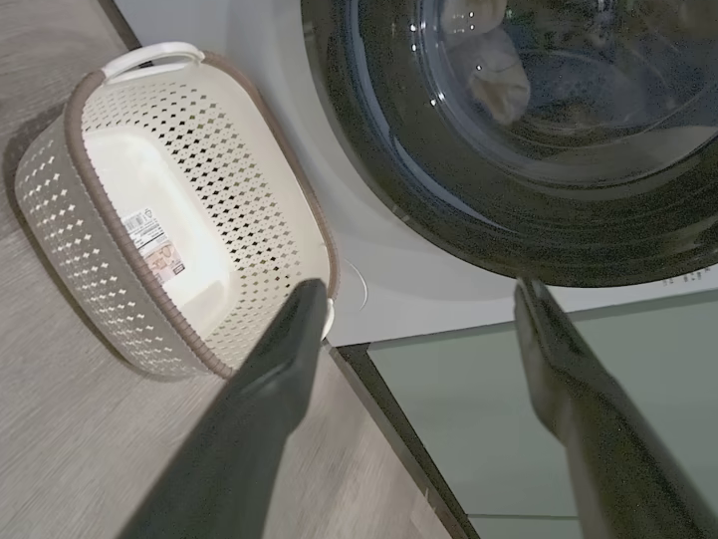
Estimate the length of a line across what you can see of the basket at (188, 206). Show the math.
Physical size ≈ 23.9 cm
Edge pixels: (65, 284), (284, 146)
Size in pixels = √((284 − 65)² + (284 − 146)²) = 259 px
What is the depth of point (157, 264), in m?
0.512
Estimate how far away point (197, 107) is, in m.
0.511
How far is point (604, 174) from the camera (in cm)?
45.0
